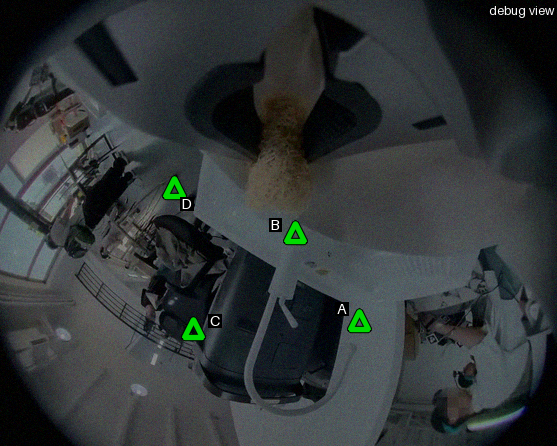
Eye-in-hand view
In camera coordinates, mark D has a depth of 112 cm.
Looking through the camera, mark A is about 43 cm away.
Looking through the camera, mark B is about 30 cm away.
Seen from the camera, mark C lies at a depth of 72 cm.
